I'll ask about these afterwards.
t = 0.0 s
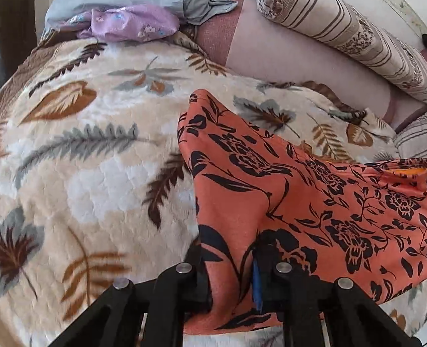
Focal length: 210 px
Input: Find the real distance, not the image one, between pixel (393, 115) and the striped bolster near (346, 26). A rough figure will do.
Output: 47 centimeters
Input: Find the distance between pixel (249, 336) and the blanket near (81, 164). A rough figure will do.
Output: 31 centimeters
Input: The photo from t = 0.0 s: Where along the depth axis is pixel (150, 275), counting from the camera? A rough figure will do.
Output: 20 centimeters
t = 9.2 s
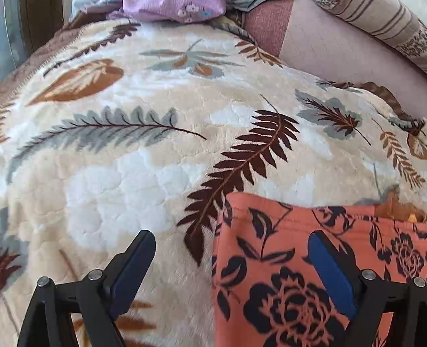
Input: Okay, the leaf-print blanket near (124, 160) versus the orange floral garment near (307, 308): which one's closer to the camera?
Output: The orange floral garment
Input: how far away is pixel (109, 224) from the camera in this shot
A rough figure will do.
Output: 14 centimeters
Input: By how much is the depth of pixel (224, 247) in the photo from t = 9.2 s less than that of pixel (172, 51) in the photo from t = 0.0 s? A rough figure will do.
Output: 30 centimeters
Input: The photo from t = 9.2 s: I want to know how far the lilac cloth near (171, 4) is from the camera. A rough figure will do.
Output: 28 centimeters
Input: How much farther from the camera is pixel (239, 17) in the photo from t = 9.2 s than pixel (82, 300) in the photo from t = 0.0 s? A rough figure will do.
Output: 23 centimeters
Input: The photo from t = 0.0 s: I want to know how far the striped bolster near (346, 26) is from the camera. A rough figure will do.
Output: 31 centimeters
